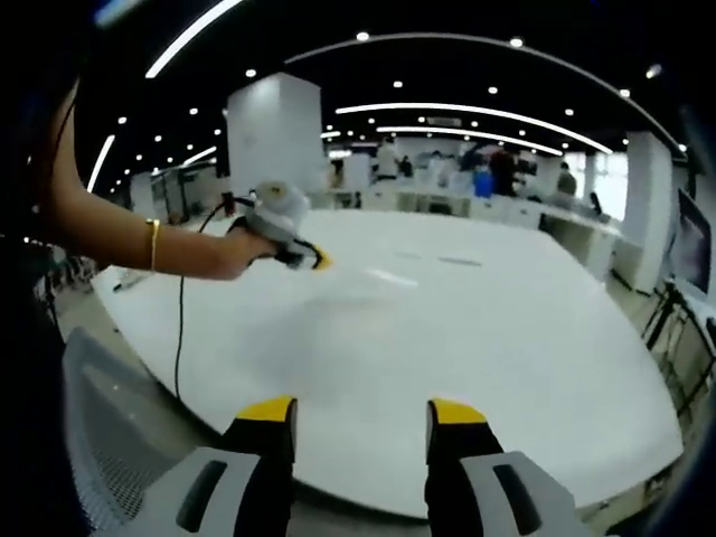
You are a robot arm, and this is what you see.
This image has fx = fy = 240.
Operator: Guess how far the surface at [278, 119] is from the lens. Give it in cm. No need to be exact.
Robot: Close to 226 centimeters.
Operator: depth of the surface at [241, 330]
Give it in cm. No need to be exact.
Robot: Maybe 37 centimeters.
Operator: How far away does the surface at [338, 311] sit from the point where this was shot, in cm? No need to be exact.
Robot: Depth: 42 centimeters.
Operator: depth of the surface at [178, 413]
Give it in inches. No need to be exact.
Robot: 8 inches or so.
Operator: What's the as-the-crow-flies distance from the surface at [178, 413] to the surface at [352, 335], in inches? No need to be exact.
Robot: 11 inches
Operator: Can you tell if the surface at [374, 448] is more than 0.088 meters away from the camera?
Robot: yes
